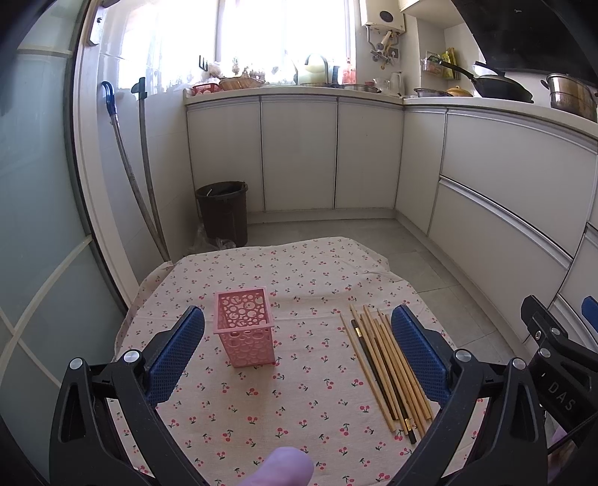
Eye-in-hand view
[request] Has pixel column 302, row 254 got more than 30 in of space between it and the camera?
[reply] Nope.
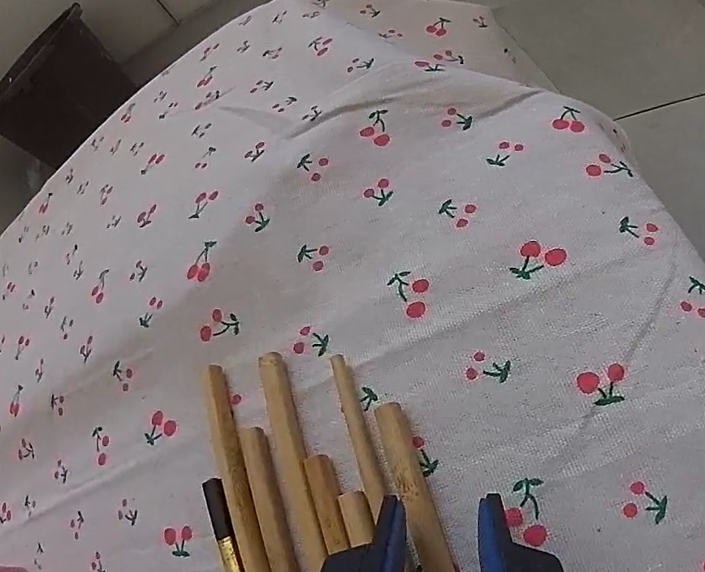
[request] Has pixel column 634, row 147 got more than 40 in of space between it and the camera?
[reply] Nope.
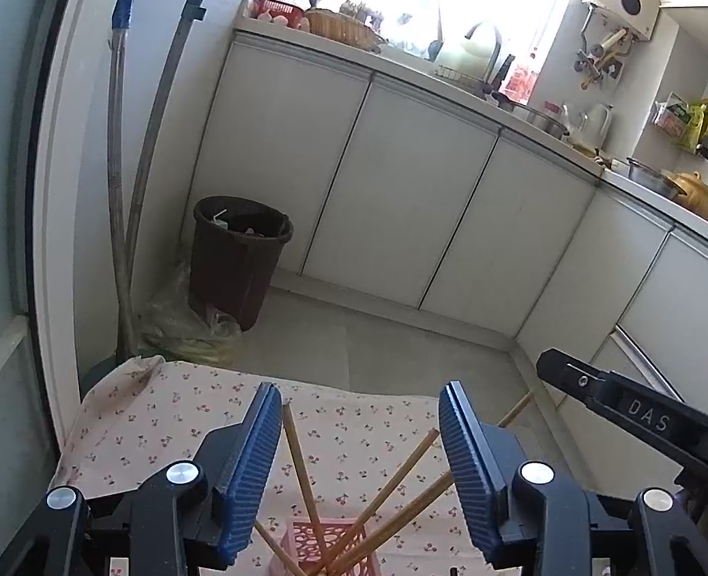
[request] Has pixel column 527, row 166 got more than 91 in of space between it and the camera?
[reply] Nope.
